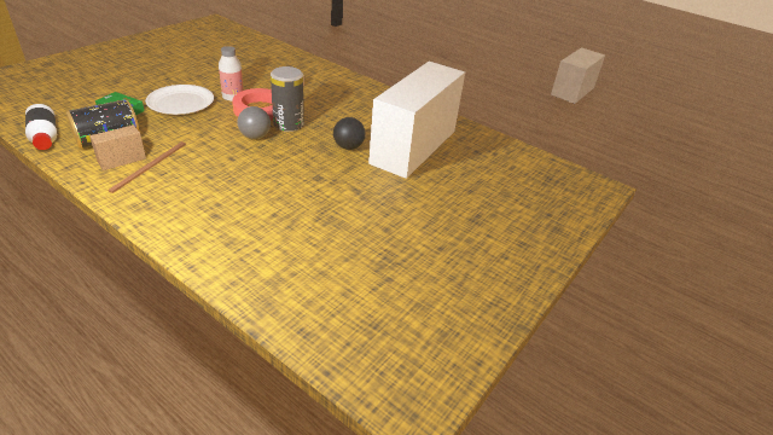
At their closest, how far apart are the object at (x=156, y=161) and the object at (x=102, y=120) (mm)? 74 mm
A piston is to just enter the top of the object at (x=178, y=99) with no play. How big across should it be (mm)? 135 mm
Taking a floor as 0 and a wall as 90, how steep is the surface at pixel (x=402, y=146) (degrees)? 90°
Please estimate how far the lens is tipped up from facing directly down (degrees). 51°
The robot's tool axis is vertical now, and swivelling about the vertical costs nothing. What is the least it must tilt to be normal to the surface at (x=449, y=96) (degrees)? 90°
